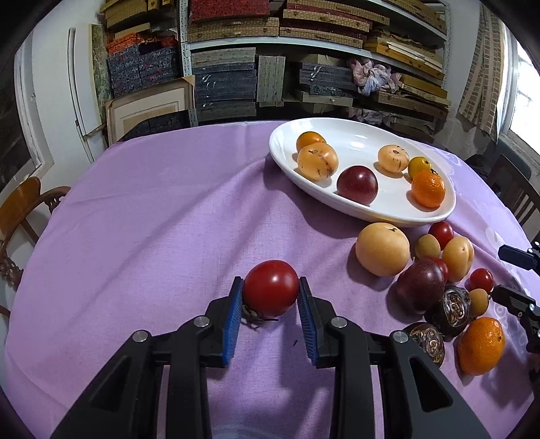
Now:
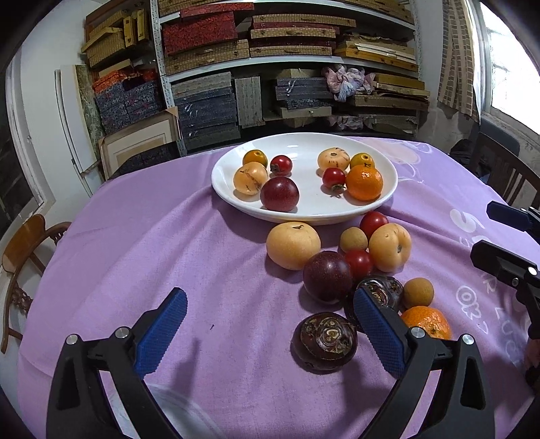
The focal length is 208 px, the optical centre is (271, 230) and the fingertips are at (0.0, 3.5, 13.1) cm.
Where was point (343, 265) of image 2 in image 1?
[440, 275]
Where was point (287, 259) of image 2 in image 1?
[382, 263]
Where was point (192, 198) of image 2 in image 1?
[245, 172]
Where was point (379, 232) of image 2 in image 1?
[455, 244]
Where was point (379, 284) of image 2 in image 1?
[458, 294]
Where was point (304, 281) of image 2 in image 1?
[395, 289]
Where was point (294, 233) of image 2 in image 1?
[392, 236]
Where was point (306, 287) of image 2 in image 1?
[405, 296]
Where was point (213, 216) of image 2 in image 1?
[278, 198]
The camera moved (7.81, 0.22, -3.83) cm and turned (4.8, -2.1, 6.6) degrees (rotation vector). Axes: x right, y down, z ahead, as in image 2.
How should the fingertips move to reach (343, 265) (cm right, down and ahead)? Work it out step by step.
Same point in image 1: (440, 275)
Lens distortion: too large to triangulate
Depth ~ 14.1 cm
Right of the camera ~ 5.2 cm
Down from the camera ~ 2.5 cm
From the fingertips = (right, down, depth) - fingertips = (5.2, 2.5, 14.1) - (0.0, 3.5, 13.1) = (5.2, -1.0, 1.0) cm
Between the fingers? no
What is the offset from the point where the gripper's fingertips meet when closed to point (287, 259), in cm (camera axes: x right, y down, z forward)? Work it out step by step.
Same point in image 1: (382, 263)
Lens distortion: too large to triangulate
Depth ~ 16.2 cm
Right of the camera = (x - centre x) * depth / focal length = (287 - 271) * 16.2 / 208 = 1.2 cm
Down from the camera = (y - centre y) * depth / focal length = (259 - 230) * 16.2 / 208 = 2.3 cm
From the fingertips = (right, down, depth) - fingertips = (1.2, 2.3, 16.2) - (0.0, 3.5, 13.1) = (1.2, -1.2, 3.1) cm
Between the fingers? no
